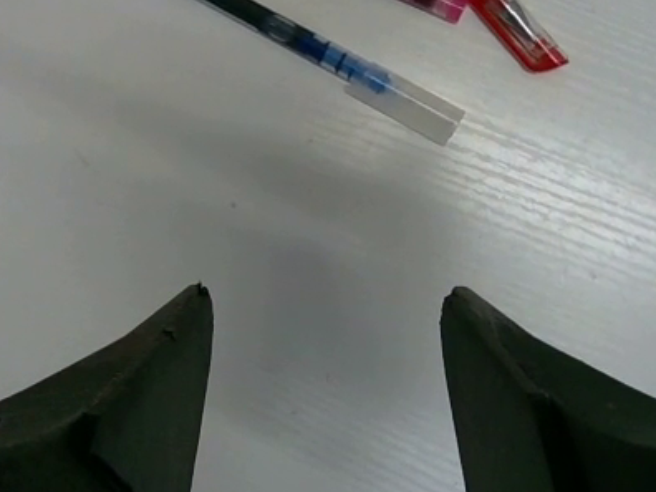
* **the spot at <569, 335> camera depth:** 245mm
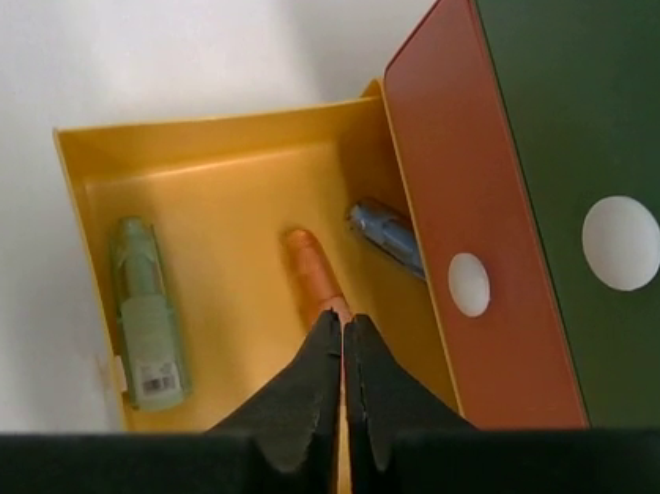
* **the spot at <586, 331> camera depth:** 161mm
